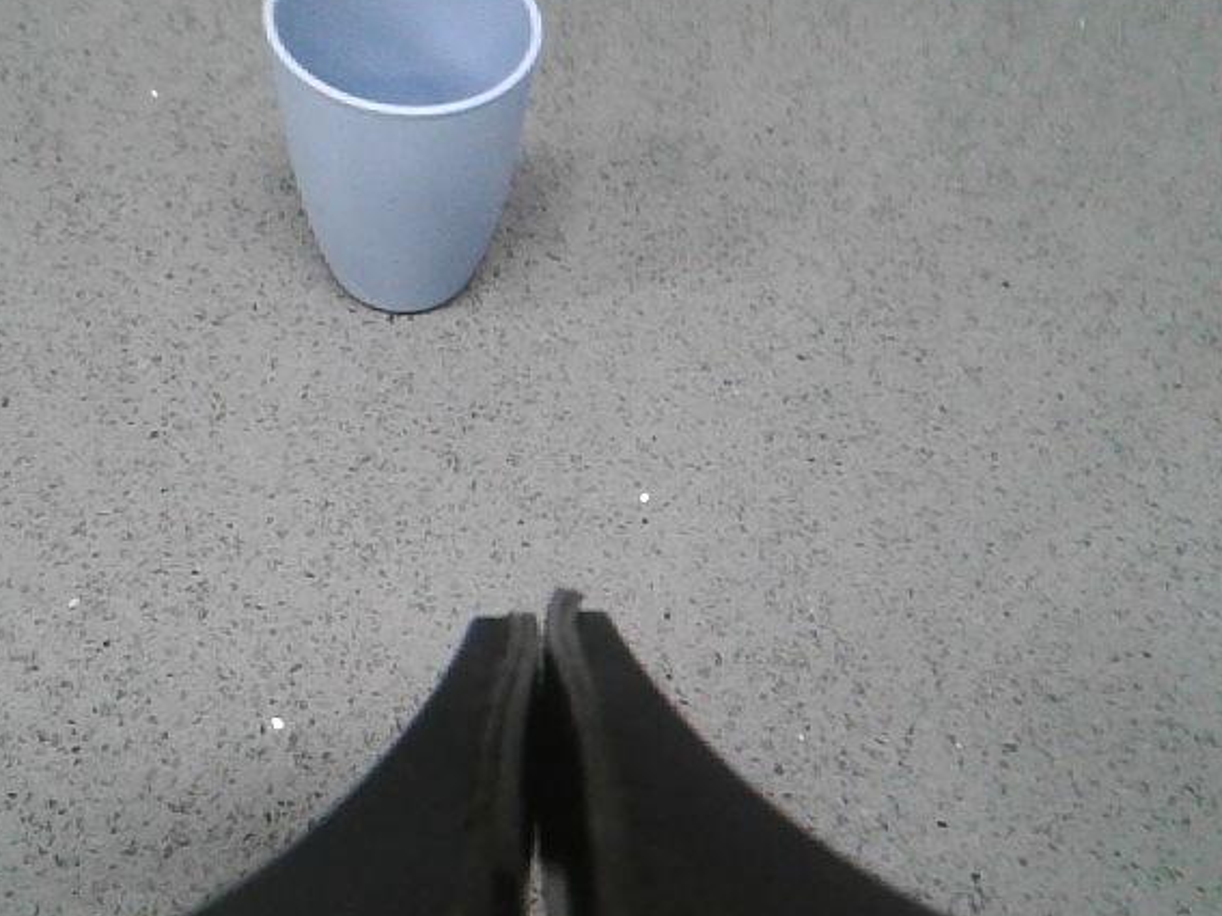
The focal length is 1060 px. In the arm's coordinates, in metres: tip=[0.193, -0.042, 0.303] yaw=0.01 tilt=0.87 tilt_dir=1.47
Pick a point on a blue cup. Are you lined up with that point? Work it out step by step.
Blue cup: pixel (404, 65)
Going straight down, the gripper lands at: (415, 913)
Error right in the picture ≈ -0.025 m
Error up in the picture ≈ 0.253 m
Picture right, in the arm's axes = (cos(yaw), sin(yaw)) = (cos(0.01), sin(0.01)) = (1.000, 0.010)
Picture up, in the arm's axes = (-sin(yaw), cos(yaw)) = (-0.010, 1.000)
Move = error right × picture right + error up × picture up = -0.025 × (1.000, 0.010) + 0.253 × (-0.010, 1.000) = (-0.028, 0.253) m
New position = tip + move = (0.193, -0.042) + (-0.028, 0.253) = (0.165, 0.211) m
Length of the move = √((-0.028)² + 0.253²) = 0.255 m
Lined up (within 0.02 m)? 0.255 ≥ 0.02, so no
